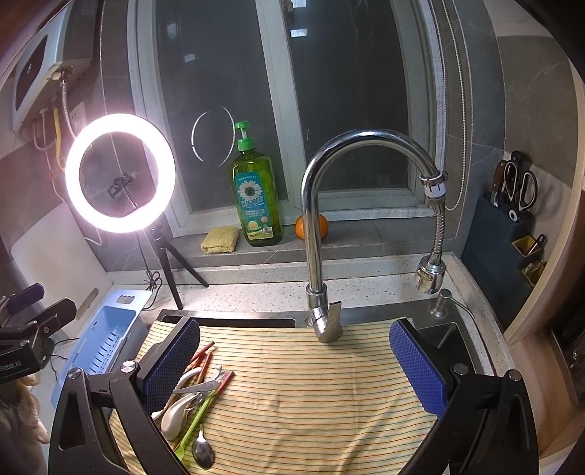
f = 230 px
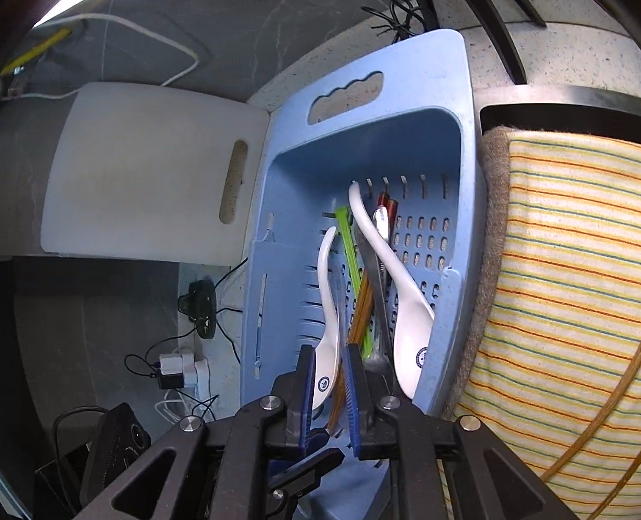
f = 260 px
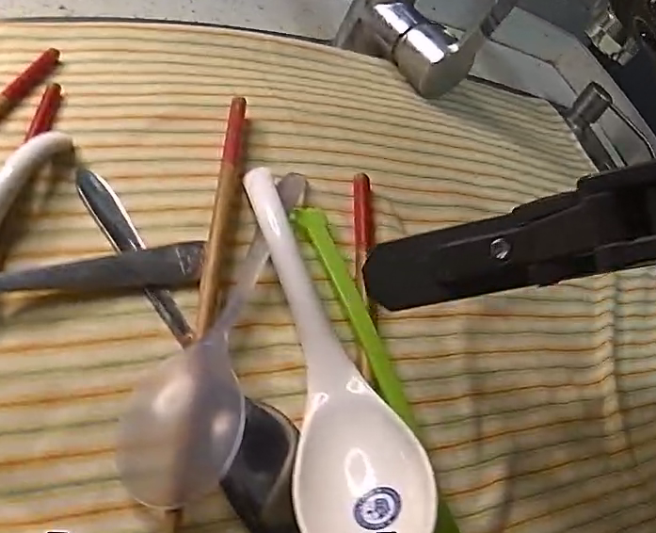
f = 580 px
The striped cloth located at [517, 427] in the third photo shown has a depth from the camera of 22.6 centimeters.
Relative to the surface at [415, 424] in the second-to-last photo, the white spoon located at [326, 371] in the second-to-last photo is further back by 15.8 centimeters.
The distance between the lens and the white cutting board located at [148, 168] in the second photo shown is 31.3 centimeters.
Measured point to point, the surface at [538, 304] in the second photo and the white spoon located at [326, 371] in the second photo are 18.3 centimeters apart.
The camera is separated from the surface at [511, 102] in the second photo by 13.4 centimeters.
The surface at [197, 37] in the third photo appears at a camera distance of 29.7 centimeters.
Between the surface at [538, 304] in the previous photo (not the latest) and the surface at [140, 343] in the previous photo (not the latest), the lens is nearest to the surface at [538, 304] in the previous photo (not the latest).
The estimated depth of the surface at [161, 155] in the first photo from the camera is 33.0 centimeters.
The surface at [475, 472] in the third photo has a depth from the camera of 20.3 centimeters.
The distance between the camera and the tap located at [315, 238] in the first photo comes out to 31.1 centimeters.
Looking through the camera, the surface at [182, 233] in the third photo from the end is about 64.4 centimeters away.
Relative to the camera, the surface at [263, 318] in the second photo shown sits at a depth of 23.4 centimeters.
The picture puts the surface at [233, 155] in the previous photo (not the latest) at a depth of 38.8 centimeters.
